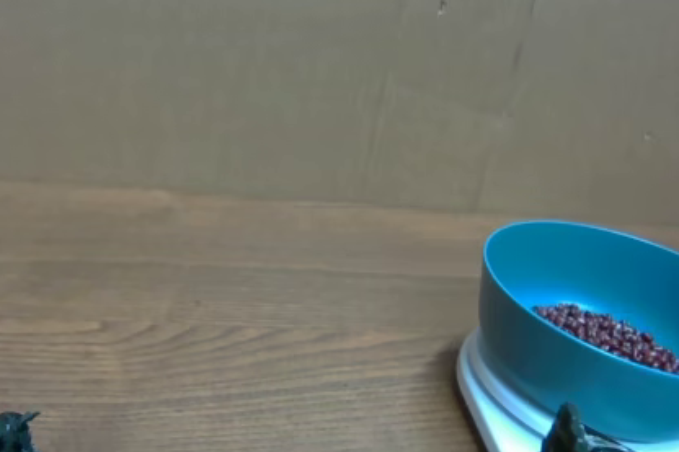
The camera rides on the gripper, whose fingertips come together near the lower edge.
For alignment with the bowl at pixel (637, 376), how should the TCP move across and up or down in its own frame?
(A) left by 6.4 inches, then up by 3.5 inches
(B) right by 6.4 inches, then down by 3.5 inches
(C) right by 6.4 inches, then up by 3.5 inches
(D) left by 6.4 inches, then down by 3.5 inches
B
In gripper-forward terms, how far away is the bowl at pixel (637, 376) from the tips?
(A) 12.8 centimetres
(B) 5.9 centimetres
A
